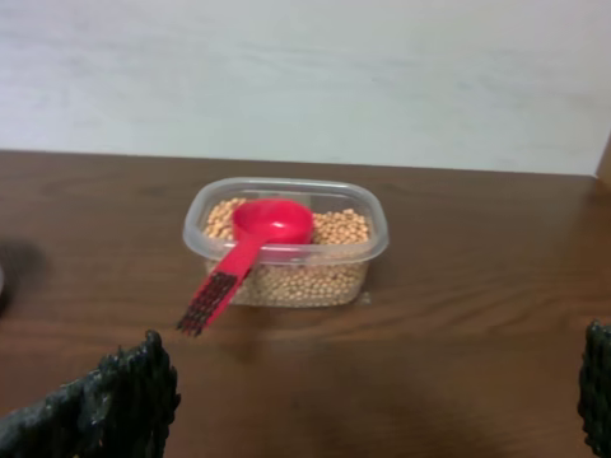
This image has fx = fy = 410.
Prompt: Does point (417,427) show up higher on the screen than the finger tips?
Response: No.

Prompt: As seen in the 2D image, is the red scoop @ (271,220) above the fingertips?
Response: Yes.

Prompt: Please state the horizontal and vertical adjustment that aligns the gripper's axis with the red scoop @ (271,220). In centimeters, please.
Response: Left 8.1 centimeters; down 6.7 centimeters.

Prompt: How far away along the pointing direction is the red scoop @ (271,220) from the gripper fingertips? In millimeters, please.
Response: 242 millimeters.

